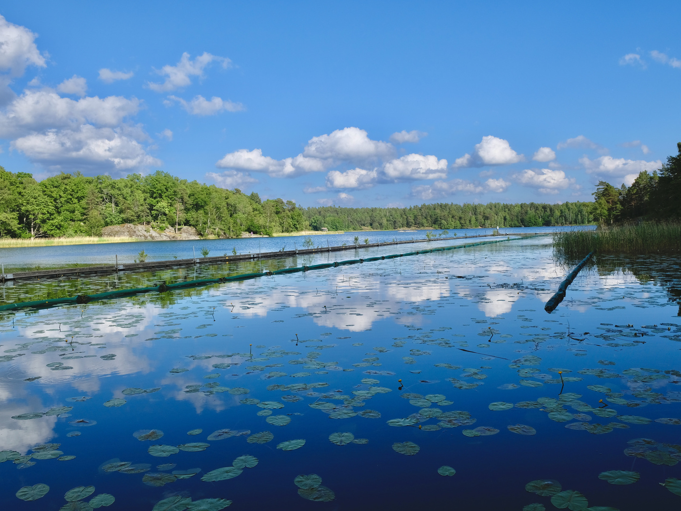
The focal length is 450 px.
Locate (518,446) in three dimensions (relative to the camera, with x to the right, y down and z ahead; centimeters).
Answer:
(136, 147, 341)

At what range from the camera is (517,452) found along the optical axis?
3.34m

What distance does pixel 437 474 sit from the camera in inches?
121

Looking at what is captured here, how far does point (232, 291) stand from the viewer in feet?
43.6

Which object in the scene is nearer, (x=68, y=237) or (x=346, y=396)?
(x=346, y=396)

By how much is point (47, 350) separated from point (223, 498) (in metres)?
5.51

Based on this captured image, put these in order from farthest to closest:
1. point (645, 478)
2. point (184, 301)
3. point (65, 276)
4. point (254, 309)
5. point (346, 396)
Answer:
point (65, 276) > point (184, 301) > point (254, 309) > point (346, 396) > point (645, 478)

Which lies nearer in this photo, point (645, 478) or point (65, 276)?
point (645, 478)

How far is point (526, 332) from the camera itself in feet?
23.4

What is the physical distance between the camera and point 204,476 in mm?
3110

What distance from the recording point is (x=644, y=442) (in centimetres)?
339

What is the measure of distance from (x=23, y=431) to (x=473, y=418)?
159 inches

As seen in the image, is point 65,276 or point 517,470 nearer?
point 517,470

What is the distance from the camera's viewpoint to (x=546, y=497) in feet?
9.17

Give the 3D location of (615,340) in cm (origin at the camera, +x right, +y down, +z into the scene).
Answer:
(399, 124, 646)

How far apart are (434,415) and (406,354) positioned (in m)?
2.03

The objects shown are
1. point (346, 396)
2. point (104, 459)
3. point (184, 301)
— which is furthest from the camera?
point (184, 301)

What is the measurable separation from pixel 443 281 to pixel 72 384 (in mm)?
11366

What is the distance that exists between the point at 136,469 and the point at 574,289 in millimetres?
11540

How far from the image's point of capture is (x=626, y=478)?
9.63 feet

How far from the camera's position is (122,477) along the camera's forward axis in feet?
10.4

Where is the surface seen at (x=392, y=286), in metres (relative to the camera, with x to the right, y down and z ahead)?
(1.61, 0.94, 13.68)

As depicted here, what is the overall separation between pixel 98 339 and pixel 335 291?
653cm
